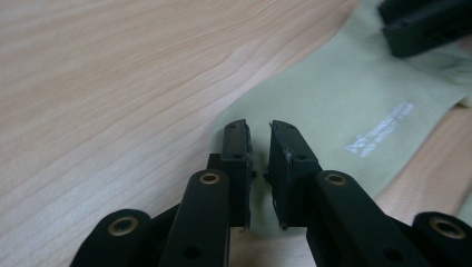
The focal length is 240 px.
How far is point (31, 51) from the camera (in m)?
0.130
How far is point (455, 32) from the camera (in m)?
0.115
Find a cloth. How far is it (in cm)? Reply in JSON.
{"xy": [364, 100], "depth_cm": 12.3}
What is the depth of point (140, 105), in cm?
12.2
